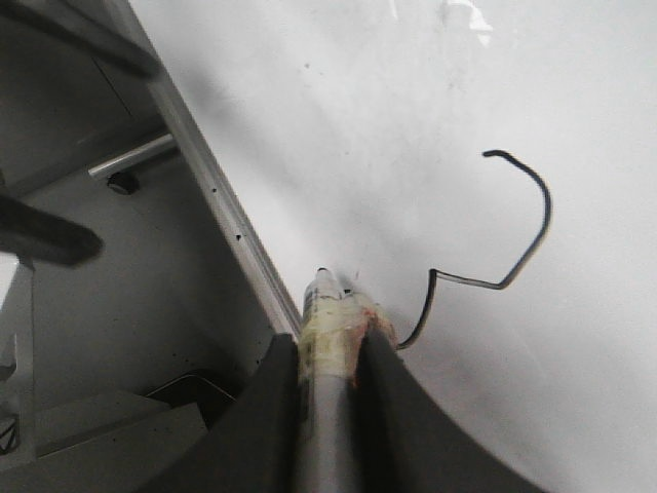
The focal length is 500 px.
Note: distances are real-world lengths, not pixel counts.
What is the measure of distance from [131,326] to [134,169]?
371 millimetres

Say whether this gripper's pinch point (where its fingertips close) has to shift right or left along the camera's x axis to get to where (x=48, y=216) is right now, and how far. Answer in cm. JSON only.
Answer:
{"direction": "left", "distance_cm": 7.9}

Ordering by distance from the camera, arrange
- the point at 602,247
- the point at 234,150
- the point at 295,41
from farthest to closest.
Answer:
the point at 234,150 → the point at 295,41 → the point at 602,247

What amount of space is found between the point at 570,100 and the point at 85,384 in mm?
1224

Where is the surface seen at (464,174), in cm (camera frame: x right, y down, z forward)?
(5.3, -2.3, 19.3)

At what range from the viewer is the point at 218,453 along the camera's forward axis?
0.227 ft

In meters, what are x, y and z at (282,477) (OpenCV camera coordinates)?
(-0.006, 0.034, 0.071)

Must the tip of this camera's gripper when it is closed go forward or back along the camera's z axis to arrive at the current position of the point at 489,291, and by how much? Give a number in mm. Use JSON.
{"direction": "forward", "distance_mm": 72}

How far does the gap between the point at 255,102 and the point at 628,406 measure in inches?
8.31

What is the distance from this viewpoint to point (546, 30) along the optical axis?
17.1 cm

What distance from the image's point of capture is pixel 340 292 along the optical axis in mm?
223

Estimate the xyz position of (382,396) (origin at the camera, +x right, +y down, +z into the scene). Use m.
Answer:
(0.009, 0.027, 0.084)

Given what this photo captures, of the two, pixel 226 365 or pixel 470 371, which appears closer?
pixel 470 371

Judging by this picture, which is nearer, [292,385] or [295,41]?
[292,385]

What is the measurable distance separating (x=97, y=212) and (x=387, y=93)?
1185mm

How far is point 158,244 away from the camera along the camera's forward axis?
115.5cm

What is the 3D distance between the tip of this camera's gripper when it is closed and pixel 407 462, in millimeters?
51

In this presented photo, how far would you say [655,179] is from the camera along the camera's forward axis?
15.3 centimetres

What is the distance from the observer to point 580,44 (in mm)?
164

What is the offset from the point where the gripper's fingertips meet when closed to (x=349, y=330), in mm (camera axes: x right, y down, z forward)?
(4, -5, 26)

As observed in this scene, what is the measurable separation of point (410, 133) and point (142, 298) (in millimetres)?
1051

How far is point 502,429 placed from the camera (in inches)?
7.47

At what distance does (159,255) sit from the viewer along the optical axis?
1148mm

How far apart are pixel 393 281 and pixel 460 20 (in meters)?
0.11

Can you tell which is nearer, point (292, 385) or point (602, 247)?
point (292, 385)

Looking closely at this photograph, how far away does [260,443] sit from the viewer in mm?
71

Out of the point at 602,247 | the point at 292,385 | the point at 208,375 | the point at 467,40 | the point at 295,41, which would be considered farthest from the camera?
the point at 208,375
